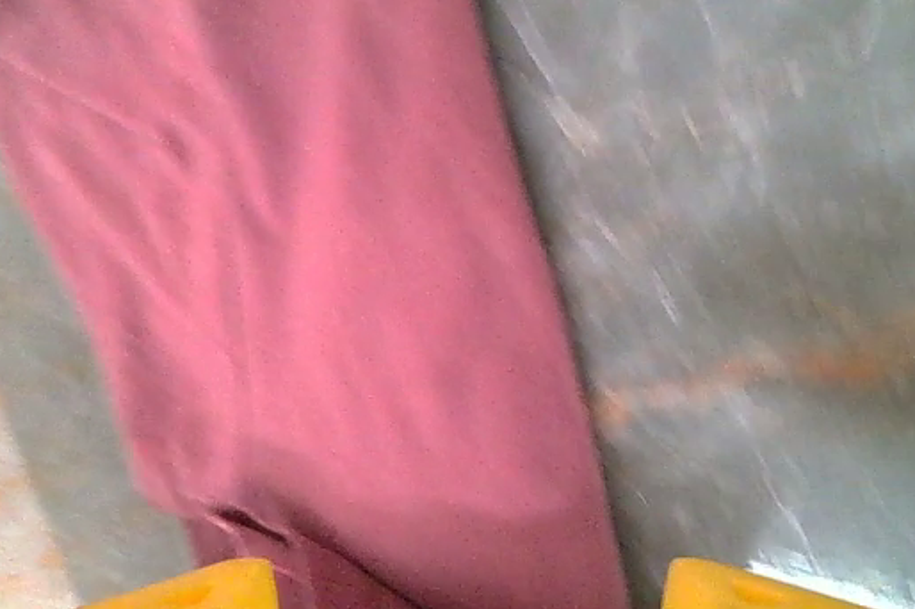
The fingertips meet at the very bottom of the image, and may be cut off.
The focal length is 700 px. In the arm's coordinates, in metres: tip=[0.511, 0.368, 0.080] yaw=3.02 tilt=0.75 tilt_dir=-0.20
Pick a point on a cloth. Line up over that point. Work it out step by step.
Cloth: at (428, 415)
Spot straight below the gripper: (651, 448)
Gap right in the picture ≈ -0.050 m
Gap up in the picture ≈ -0.009 m (measured in the arm's xy plane; from this camera angle, the point appears above the landing spot)
Picture right, in the arm's axes = (cos(yaw), sin(yaw)) = (cos(3.02), sin(3.02)) = (-0.993, 0.121)
Picture up, in the arm's axes = (-sin(yaw), cos(yaw)) = (-0.121, -0.993)
Move = gap right · picture right + gap up · picture up = -0.050 · (-0.993, 0.121) + (-0.009) · (-0.121, -0.993) = (0.051, 0.003) m
Target = tip + move = (0.511, 0.368) + (0.051, 0.003) = (0.562, 0.371) m
Distance to move = √(0.051² + 0.003²) = 0.051 m
Lined up before the move (within 0.02 m)? 0.051 ≥ 0.02, so no
